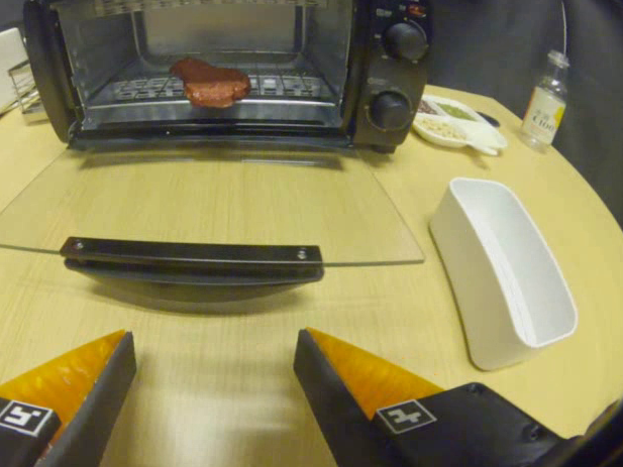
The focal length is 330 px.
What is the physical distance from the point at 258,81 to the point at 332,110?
111 millimetres

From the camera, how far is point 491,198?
25.3 centimetres

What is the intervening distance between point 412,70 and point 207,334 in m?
0.281

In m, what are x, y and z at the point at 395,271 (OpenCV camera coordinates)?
(0.059, 0.030, 0.220)

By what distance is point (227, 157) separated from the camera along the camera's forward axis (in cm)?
29.6

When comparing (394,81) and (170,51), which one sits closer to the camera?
(394,81)

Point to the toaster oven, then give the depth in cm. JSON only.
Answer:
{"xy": [228, 61], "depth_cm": 38.5}

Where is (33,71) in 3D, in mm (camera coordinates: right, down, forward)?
(-232, -167, 170)

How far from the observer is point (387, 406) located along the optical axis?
0.292 feet

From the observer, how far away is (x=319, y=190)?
277mm

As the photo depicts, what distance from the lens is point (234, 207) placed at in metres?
0.242

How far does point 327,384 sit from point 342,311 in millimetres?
83

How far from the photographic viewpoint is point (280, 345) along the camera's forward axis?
16.5cm

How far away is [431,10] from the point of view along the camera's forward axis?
19.7 centimetres

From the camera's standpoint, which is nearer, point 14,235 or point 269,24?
point 14,235

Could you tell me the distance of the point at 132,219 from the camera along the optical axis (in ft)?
0.698

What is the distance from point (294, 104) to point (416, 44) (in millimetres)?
138
